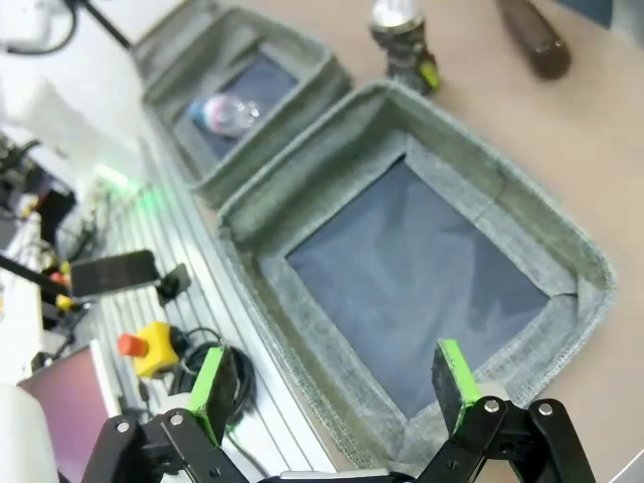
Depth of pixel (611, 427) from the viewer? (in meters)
0.203 m.
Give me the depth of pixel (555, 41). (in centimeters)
30.0 cm.
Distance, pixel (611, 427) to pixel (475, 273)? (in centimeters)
18.4 cm.
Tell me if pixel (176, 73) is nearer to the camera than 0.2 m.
No.
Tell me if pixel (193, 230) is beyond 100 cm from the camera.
No.
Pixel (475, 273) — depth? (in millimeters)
297 mm.
